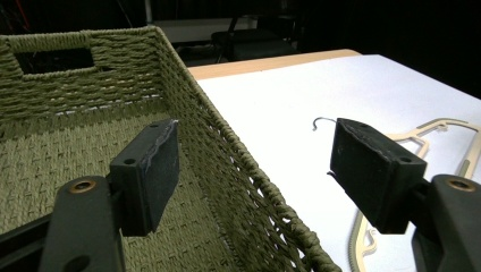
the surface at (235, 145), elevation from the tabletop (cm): 12
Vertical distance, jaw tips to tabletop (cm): 15
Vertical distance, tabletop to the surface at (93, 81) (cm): 5
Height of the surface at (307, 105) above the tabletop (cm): 0
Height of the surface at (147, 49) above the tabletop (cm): 9
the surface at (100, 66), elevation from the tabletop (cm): 7
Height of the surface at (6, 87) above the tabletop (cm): 6
